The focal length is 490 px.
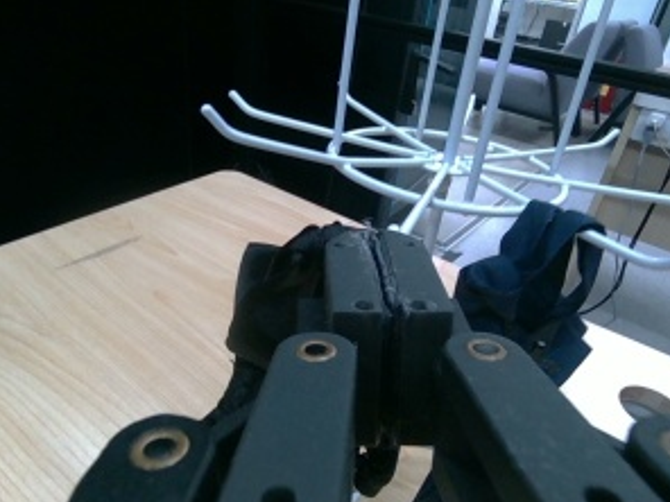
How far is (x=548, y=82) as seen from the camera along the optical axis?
2.853 metres

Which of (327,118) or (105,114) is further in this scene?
(327,118)

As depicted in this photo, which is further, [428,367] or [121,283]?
[121,283]

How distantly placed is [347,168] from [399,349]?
0.118 meters

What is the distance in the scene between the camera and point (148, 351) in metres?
0.372

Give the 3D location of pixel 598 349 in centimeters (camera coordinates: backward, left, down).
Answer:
(-43.4, -23.3, 8.7)

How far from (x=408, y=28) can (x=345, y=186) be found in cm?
54.9

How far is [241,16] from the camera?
1356mm

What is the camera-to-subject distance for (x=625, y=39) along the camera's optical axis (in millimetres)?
2908

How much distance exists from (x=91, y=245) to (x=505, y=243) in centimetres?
44.1

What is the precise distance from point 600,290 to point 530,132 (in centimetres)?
188.5

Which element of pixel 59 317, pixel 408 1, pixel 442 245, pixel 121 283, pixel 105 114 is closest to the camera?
pixel 59 317

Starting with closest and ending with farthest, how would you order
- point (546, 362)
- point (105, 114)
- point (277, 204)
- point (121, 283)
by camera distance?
point (546, 362) → point (121, 283) → point (277, 204) → point (105, 114)

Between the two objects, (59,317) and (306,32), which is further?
(306,32)

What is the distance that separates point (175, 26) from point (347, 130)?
1.742 feet

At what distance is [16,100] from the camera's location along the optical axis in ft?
3.273

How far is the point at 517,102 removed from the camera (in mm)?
2978

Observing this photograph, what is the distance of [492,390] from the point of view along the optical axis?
6.2 cm

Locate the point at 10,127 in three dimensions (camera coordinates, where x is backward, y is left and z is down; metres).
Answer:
(-1.007, 0.674, -0.256)

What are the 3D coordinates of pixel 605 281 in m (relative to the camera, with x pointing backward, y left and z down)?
(-1.702, -0.936, 0.106)

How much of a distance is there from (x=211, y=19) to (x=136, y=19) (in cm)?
23.1

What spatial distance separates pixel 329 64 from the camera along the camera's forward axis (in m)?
1.337

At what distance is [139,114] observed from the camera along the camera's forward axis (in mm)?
1241
